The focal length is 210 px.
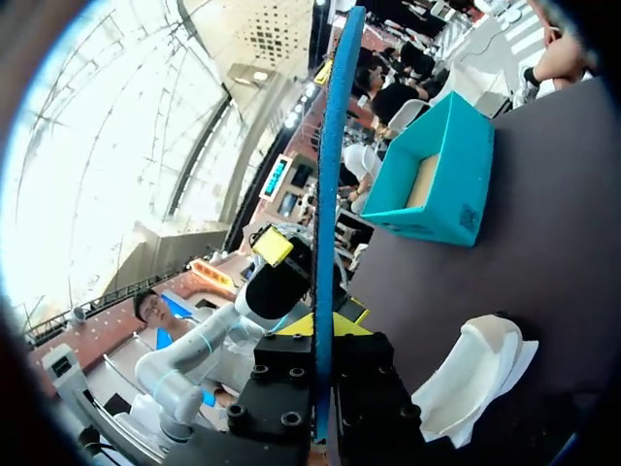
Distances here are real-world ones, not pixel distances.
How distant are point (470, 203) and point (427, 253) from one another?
7.29 inches

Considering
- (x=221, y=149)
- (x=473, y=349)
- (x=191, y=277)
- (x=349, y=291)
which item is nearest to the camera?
(x=473, y=349)

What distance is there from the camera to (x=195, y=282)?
4.192 meters

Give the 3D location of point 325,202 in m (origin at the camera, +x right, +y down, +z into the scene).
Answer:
(0.000, -0.012, 0.066)

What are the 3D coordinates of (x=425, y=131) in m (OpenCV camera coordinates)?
(0.289, -0.307, 0.476)

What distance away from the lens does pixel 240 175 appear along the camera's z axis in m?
6.476

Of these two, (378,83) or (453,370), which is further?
(378,83)

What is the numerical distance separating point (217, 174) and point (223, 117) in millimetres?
2003

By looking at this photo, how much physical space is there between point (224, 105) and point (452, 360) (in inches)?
303.51

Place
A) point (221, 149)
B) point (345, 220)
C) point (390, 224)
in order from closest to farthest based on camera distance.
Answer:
point (390, 224) < point (345, 220) < point (221, 149)

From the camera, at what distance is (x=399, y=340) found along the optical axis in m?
0.403

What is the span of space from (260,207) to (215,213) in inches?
67.47

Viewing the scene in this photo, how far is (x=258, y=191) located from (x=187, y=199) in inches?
102.47

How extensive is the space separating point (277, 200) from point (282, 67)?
15.546ft

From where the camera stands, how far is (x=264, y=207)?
700.1 cm

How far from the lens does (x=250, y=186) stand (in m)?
6.937

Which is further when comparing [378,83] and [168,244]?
[168,244]

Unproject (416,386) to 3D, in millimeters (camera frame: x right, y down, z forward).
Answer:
(170, 273, 275)

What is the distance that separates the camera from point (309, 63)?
472.9cm

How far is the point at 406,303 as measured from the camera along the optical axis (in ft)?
1.483

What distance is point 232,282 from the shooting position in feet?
14.851

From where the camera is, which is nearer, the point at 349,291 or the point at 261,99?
the point at 349,291

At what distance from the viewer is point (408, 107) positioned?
49.12 inches
